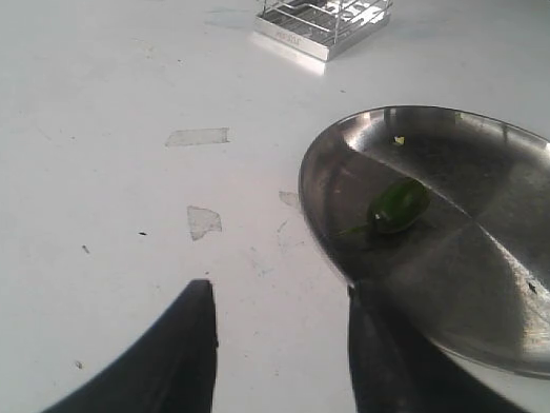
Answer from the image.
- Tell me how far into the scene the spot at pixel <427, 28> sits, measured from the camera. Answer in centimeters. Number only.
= 66.2
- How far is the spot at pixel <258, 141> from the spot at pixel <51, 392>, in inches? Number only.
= 9.3
